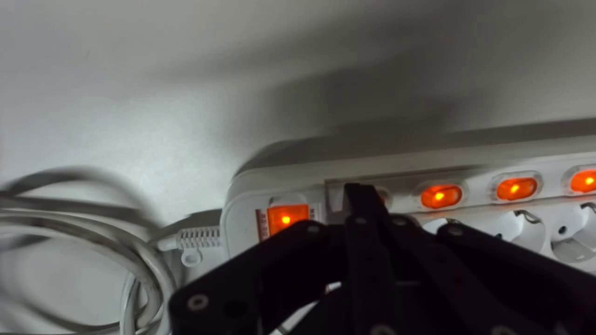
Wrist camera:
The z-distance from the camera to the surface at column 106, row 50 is 18 cm.
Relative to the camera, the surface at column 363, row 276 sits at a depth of 9 cm.
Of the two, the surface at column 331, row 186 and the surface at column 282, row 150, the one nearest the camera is the surface at column 331, row 186.
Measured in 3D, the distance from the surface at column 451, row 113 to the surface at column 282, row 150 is 10 cm.
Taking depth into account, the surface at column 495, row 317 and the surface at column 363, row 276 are 3 cm apart.
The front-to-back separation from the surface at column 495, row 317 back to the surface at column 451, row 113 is 13 cm.
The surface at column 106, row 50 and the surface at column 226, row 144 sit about 8 cm from each other.
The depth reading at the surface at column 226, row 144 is 20 cm.
